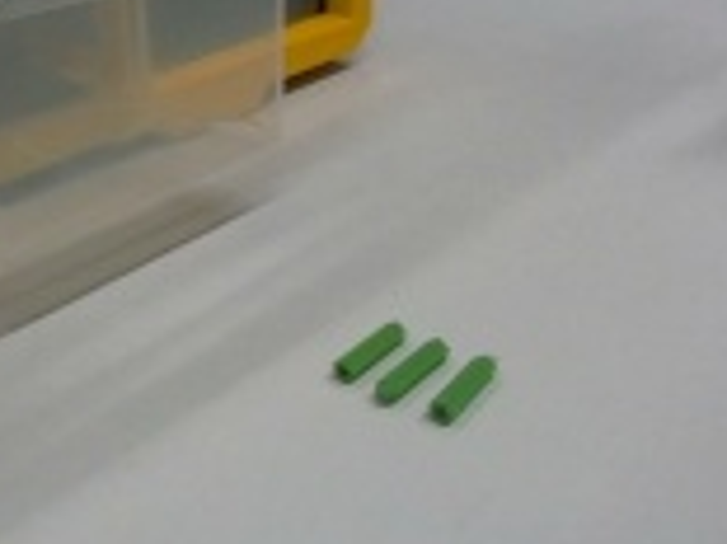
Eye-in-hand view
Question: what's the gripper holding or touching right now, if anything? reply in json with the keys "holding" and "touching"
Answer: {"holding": null, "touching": null}

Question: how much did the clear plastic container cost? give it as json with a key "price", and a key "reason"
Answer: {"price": null, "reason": "can't tell the price from a photo"}

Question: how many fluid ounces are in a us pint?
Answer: there are 16 us fluid ounces in a us pint.

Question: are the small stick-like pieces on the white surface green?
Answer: yes, the small pieces are all green.

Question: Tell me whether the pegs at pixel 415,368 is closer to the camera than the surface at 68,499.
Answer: no

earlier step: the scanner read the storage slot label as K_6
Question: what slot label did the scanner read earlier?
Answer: the scanner read the slot label as K_6.

